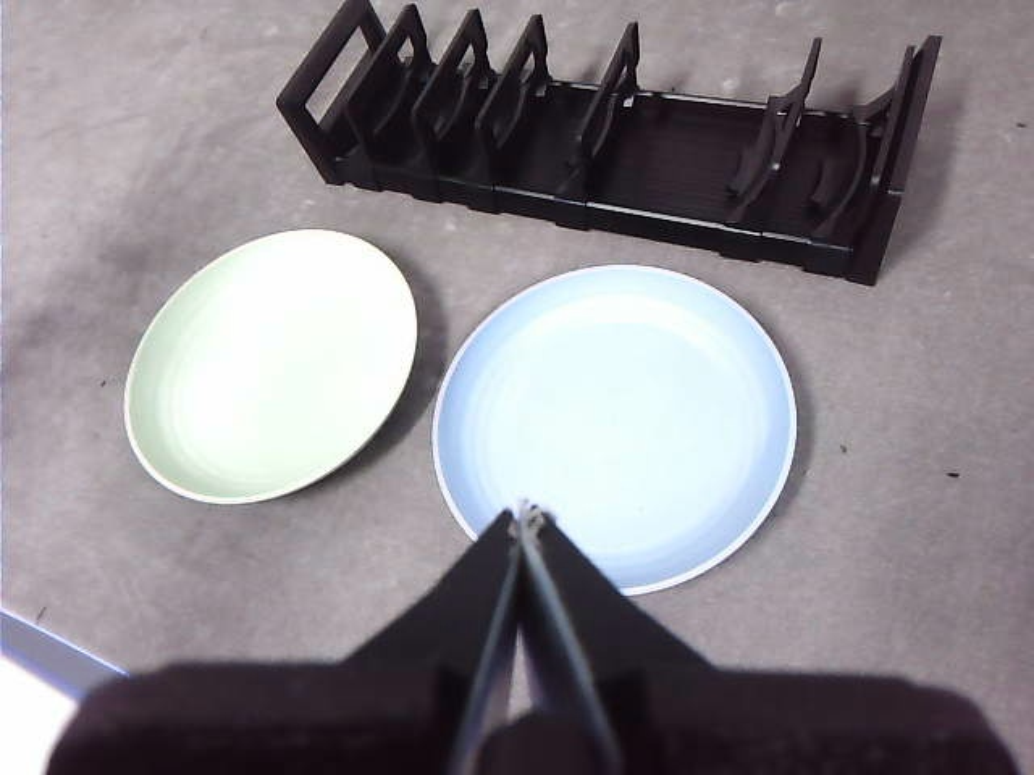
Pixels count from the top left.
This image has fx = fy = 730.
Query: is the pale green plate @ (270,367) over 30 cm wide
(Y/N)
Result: N
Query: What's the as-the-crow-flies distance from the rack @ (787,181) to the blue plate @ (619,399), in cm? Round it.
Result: 18 cm
